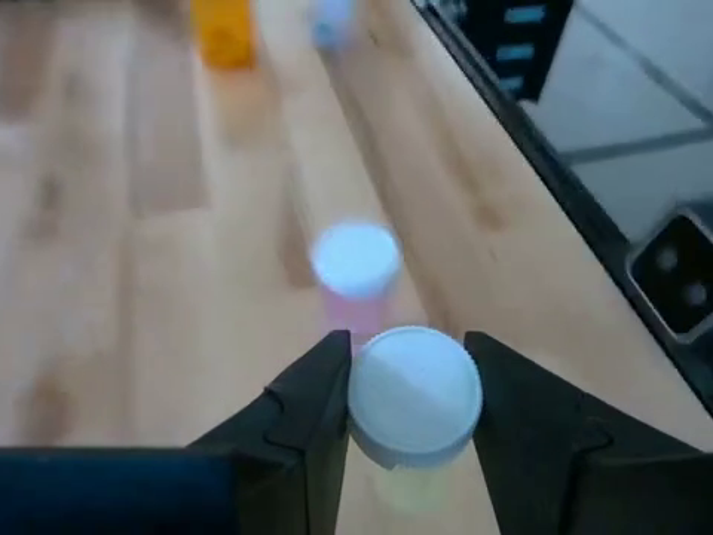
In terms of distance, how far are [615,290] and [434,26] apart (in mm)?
264

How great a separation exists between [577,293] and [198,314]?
6.79 inches

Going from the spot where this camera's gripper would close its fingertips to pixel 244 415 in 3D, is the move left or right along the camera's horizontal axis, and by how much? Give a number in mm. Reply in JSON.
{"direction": "left", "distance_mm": 29}

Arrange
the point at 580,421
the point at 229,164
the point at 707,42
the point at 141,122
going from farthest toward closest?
1. the point at 707,42
2. the point at 141,122
3. the point at 229,164
4. the point at 580,421

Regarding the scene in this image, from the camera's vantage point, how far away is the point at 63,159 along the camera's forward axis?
0.902ft

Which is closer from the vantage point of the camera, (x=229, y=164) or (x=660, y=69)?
(x=229, y=164)

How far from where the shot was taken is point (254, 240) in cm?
23.9

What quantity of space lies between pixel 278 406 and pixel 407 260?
0.553 feet

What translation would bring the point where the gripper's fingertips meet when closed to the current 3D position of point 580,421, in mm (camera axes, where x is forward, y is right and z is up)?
(-44, 17, -1)

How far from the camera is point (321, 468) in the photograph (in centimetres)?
6.6

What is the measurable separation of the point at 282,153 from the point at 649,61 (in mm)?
2335

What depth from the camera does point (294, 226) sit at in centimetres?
24.5

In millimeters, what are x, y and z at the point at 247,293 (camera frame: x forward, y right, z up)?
(219, -49, -12)

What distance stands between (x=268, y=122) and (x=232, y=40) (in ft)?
0.237

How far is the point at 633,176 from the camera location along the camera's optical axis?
1.555m

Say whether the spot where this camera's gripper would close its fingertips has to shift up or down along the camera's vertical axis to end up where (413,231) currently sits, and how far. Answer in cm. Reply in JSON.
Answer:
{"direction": "up", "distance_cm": 3.8}

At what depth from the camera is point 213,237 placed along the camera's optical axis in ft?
0.788

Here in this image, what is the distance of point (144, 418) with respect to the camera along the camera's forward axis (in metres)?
0.183

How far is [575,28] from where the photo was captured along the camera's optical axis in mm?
2203

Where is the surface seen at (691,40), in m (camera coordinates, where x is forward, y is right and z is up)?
(2.163, 1.550, 1.049)

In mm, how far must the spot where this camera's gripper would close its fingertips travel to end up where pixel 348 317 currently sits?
63

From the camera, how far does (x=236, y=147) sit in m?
0.283

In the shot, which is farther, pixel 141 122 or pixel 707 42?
pixel 707 42

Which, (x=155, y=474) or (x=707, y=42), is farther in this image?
(x=707, y=42)

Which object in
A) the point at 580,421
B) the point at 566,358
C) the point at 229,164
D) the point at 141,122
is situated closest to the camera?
the point at 580,421

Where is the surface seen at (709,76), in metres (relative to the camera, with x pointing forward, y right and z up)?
(1.970, 1.490, 0.807)

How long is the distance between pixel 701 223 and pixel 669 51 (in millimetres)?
2492
